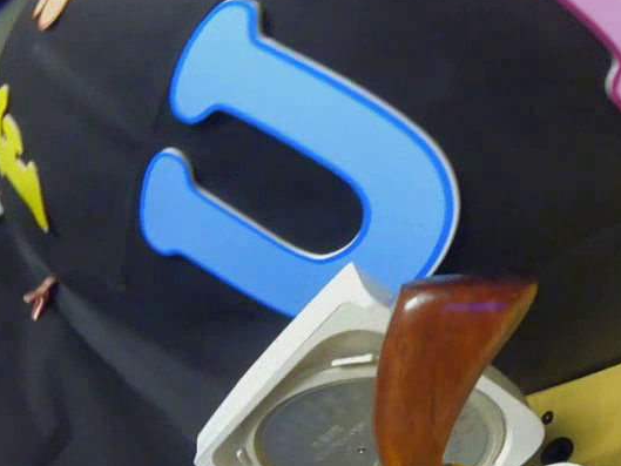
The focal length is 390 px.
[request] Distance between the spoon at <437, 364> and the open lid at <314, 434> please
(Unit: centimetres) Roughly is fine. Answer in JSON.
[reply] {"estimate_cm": 20}
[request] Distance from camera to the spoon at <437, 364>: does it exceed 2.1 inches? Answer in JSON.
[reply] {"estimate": true}
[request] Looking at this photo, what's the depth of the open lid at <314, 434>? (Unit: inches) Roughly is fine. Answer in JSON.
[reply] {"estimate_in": 9}
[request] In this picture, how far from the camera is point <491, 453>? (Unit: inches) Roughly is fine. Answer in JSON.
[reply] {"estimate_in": 9}
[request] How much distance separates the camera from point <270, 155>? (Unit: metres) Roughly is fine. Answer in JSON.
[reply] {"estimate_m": 0.30}
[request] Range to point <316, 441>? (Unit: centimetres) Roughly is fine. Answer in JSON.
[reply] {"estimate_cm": 23}
